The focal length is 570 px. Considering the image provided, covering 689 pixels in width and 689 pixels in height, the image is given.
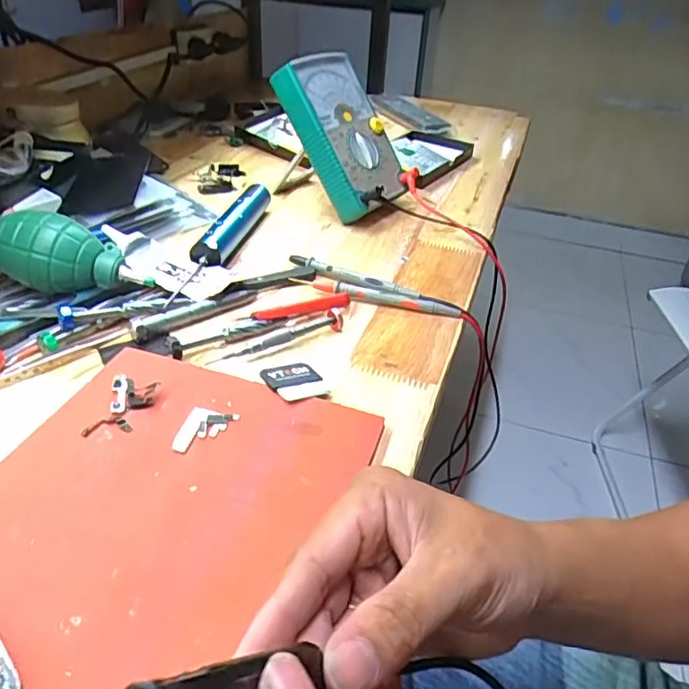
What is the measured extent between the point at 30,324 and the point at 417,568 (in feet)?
1.137

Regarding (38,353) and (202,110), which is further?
(202,110)

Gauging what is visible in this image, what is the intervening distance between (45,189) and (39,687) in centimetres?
44.5

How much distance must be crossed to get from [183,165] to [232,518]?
1.880ft

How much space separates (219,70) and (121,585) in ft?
3.669

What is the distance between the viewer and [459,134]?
958 mm

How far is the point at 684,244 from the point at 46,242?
90.77 inches

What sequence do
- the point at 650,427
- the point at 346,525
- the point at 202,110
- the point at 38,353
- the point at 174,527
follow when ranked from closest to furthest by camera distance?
the point at 346,525 → the point at 174,527 → the point at 38,353 → the point at 202,110 → the point at 650,427

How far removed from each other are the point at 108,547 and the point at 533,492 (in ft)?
3.984

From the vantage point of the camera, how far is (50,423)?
1.126 ft

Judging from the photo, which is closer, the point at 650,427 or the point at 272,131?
the point at 272,131

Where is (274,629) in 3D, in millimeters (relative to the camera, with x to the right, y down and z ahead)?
(-24, 96, 194)

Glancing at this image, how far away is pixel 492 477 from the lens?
1.323m

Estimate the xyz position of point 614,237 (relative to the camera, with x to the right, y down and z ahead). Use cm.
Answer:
(108.5, -43.0, 229.7)

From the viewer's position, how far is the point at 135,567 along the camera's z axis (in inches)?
10.78

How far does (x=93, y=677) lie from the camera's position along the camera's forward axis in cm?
23.1

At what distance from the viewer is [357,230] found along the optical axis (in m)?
0.618

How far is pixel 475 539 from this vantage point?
0.723 ft

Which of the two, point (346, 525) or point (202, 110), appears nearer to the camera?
point (346, 525)

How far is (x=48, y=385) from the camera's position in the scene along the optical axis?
15.13 inches

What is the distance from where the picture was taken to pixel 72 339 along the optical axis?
425 millimetres

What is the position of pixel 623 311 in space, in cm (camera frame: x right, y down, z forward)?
(92.5, -10.8, 189.5)

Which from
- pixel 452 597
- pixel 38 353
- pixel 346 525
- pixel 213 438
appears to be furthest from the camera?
pixel 38 353
